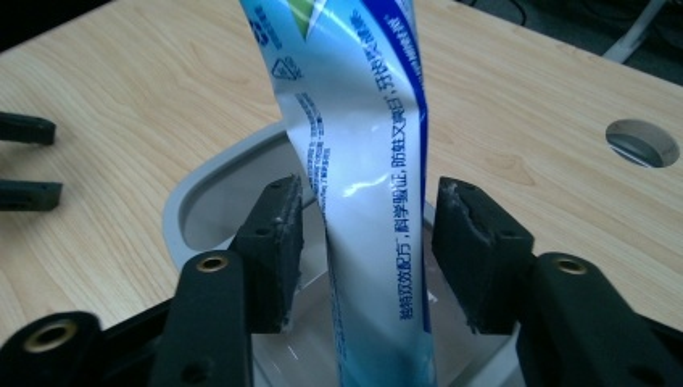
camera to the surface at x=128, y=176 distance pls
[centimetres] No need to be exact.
Approximately 28 cm.
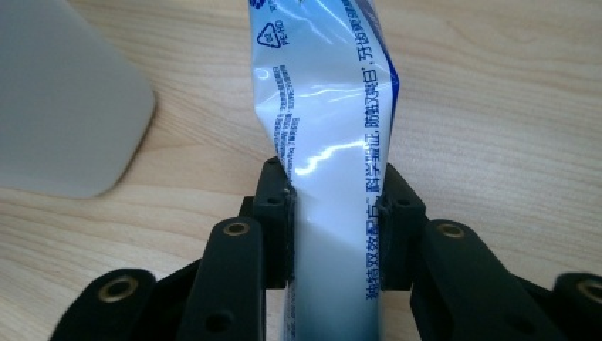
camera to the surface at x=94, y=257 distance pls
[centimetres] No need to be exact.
Approximately 15 cm.
